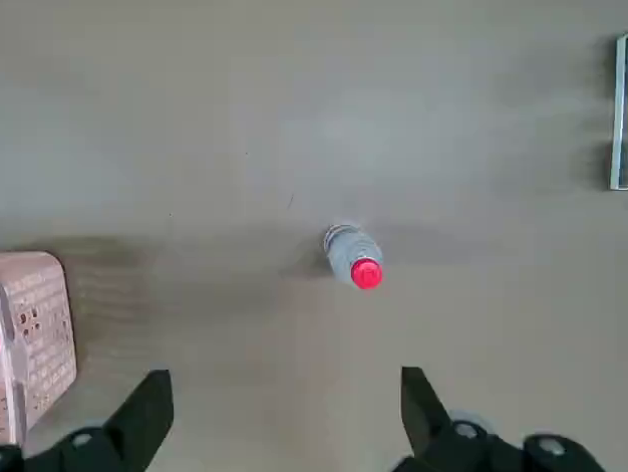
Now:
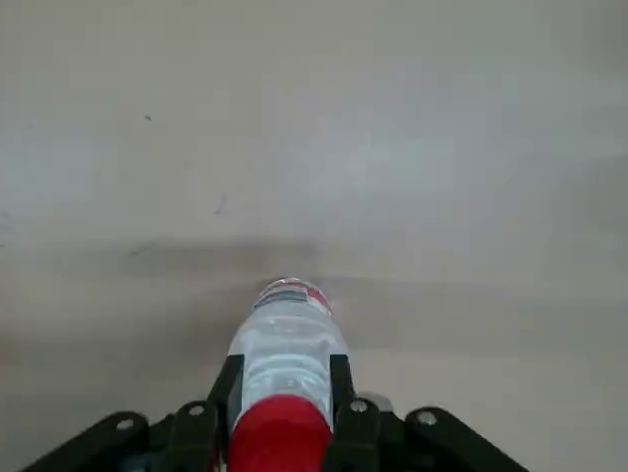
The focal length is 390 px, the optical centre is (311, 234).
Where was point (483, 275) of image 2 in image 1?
[440, 227]
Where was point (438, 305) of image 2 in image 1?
[417, 246]
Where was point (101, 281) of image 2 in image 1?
[226, 247]
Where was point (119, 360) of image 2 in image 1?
[239, 291]
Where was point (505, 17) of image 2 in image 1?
[443, 81]
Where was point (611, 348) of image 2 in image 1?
[516, 264]
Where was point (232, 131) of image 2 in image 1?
[294, 157]
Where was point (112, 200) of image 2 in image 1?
[229, 201]
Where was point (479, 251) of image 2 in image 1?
[437, 214]
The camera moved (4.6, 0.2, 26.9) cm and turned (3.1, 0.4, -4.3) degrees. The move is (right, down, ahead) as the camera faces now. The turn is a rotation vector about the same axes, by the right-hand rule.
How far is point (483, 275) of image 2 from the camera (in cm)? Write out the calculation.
Same point in image 1: (440, 227)
Lens distortion: small
With the camera's turn undone = (440, 227) rotated by (-3.1, -0.4, 4.3) degrees = (437, 258)
Disparity in x = 437 - 483 = -46 px
Pixels from centre = 437 - 311 = 126 px
Depth = (focal length · move right - pixels from centre · move ahead) / disparity = (390 · 4.6 - 126 · 26.9) / (-46) = (1794 - 3389.4) / (-46) = -1595.4 / (-46) = 34.7 cm
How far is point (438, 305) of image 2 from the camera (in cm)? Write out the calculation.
Same point in image 1: (417, 246)
Lens distortion: small
With the camera's turn undone = (417, 246) rotated by (-3.1, -0.4, 4.3) degrees = (412, 275)
Disparity in y = 275 - 305 = -30 px
Pixels from centre = 275 - 234 = 41 px
Depth = (focal length · move down - pixels from centre · move ahead) / disparity = (390 · 0.2 - 41 · 26.9) / (-30) = (78 - 1102.9) / (-30) = -1024.9 / (-30) = 34.2 cm
